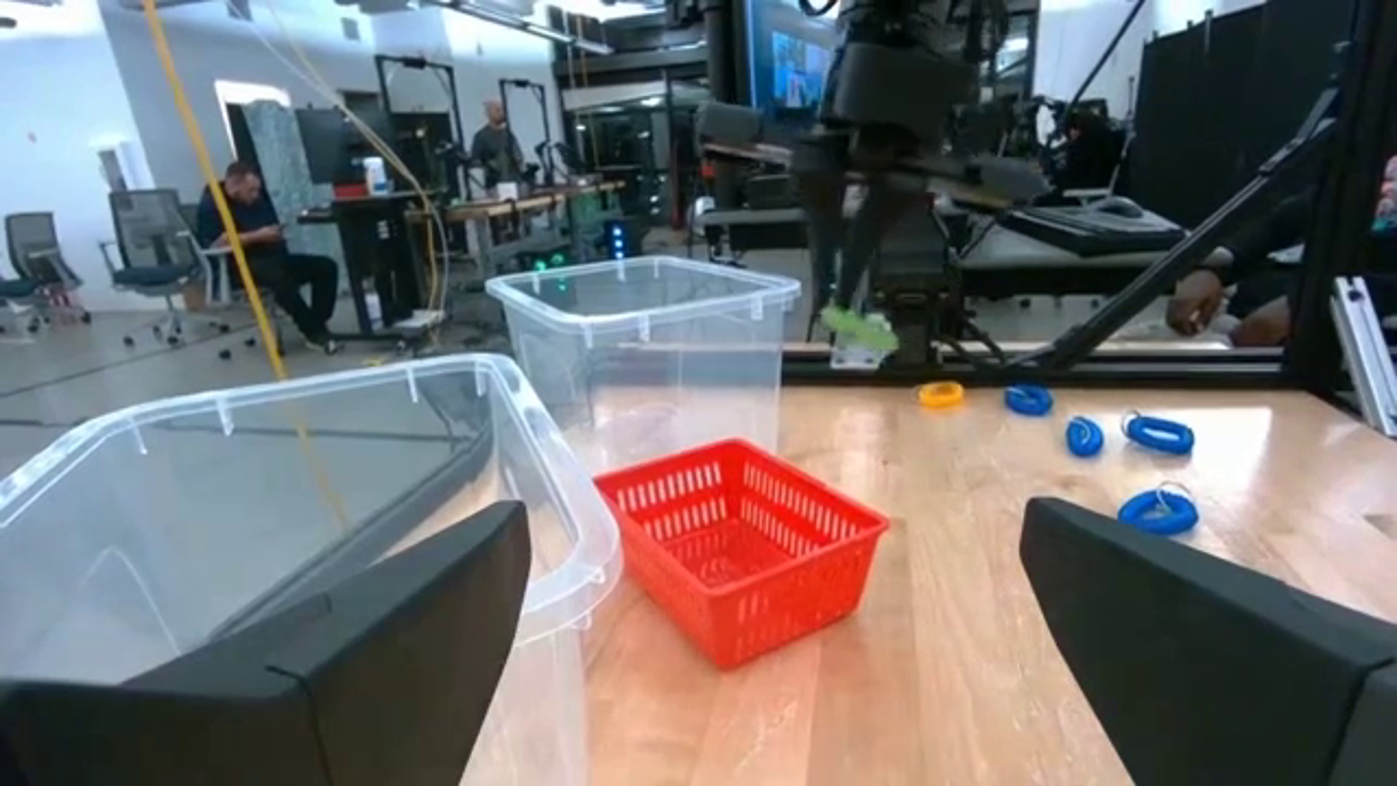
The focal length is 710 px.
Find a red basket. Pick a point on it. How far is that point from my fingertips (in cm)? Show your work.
Where the fingertips would meet: at (770, 524), depth ≈ 11.0 cm
Red basket: at (749, 542), depth ≈ 44.6 cm
Ahead = object depth - fingertip depth = 44.6 - 11.0 = 33.6 cm
Right of the fingertips ≈ 1.8 cm
Down from the fingertips ≈ 7.0 cm
Straight-line distance = √(ahead² + right² + down²) = √(33.6² + 1.8² + 7.0²) = 34.4 cm
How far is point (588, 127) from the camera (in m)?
4.40
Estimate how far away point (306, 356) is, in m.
3.50
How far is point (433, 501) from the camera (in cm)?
38.6
